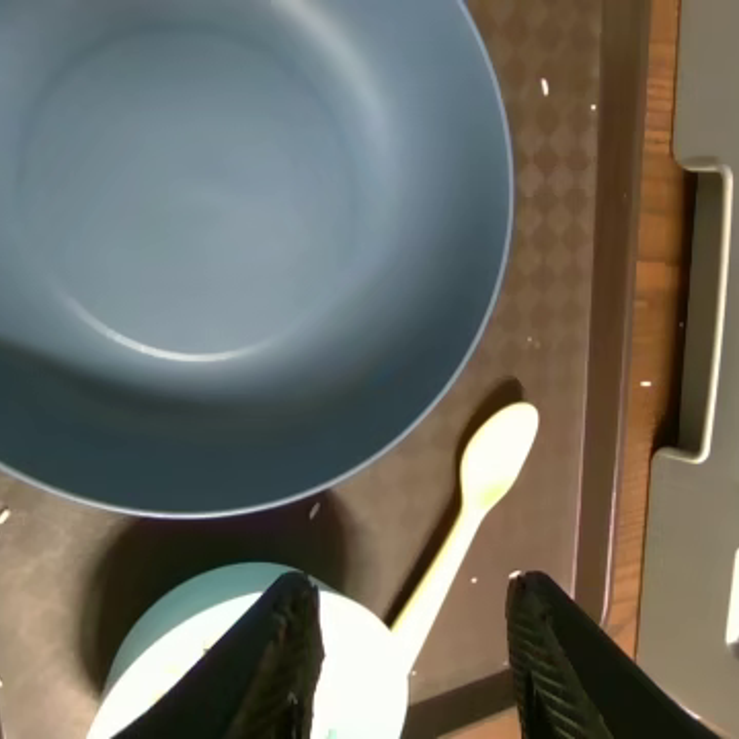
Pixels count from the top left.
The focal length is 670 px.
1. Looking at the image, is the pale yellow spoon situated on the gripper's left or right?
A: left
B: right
B
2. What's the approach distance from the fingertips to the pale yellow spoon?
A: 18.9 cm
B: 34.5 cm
A
